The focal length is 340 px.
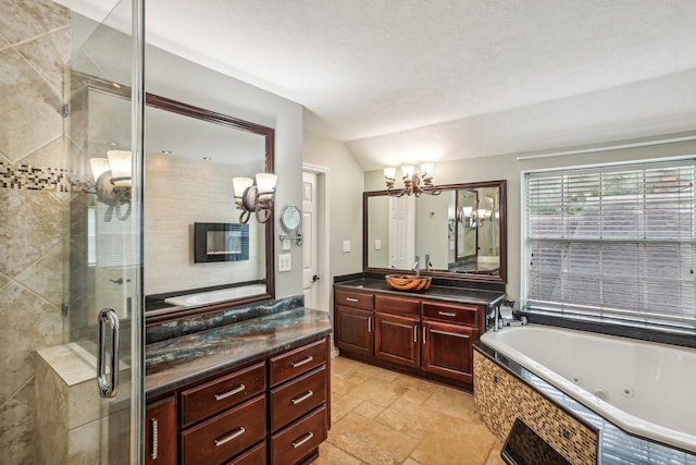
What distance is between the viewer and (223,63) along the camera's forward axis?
6.87 ft

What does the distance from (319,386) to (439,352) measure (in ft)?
4.83

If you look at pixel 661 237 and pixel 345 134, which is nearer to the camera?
pixel 661 237

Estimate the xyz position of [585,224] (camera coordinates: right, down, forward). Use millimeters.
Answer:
(2141, -69, 3051)

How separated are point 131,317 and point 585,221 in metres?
3.47

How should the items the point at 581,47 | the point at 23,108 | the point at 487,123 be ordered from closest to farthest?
the point at 23,108 < the point at 581,47 < the point at 487,123

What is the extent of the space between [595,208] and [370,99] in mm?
2212

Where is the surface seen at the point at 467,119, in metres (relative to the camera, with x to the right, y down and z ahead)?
(1.08, -1.03, 3.07)

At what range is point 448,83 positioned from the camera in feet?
7.78

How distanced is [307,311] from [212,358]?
935 mm

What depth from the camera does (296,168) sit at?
2637 mm

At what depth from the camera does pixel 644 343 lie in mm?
2504

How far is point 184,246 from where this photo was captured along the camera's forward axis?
2004mm

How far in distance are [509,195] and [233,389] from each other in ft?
9.69

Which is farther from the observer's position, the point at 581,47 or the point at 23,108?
the point at 581,47

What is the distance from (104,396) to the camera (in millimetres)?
1170

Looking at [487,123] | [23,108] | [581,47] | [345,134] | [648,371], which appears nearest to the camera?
[23,108]

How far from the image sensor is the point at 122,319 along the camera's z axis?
3.83 ft

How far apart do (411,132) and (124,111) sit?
9.07ft

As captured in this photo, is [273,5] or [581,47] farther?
[581,47]

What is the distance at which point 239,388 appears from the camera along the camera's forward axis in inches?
63.6

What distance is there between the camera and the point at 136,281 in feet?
3.56

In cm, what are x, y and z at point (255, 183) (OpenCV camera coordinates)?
(-64, -34, 233)
